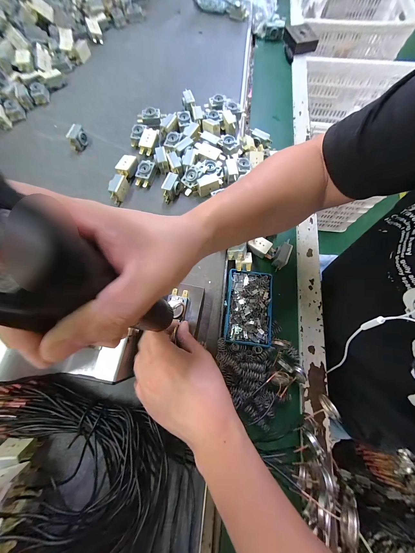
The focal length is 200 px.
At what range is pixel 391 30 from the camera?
0.847m

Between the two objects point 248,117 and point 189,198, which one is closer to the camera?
point 189,198

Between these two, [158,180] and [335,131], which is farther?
[158,180]

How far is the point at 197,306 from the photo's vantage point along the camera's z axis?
0.287 meters

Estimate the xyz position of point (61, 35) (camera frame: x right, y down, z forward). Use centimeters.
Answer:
(-34.3, -56.6, 47.9)

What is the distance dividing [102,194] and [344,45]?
128.1 centimetres

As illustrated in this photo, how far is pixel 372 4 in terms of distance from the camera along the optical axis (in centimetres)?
99.8

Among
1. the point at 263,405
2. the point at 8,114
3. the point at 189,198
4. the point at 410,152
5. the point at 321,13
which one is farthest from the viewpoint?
the point at 321,13

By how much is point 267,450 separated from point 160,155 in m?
0.478

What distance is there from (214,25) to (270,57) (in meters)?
0.167

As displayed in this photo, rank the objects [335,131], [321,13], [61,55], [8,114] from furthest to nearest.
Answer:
[321,13] > [61,55] > [8,114] > [335,131]

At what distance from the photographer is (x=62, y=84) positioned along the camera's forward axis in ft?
1.519

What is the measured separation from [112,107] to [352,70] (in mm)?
913

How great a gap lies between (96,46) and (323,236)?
2.591 ft

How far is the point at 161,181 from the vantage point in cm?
38.2

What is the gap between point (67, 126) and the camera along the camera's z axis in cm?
42.8

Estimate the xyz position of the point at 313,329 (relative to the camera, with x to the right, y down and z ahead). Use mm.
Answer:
(170, 85, 327)

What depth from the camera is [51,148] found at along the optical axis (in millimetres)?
415

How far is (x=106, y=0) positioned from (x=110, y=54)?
5.80 inches

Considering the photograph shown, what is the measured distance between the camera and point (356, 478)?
62.6cm

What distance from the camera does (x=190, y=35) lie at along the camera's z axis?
19.90 inches

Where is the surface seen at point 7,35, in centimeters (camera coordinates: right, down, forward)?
(-42.9, -51.6, 43.8)

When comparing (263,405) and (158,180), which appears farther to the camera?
(158,180)
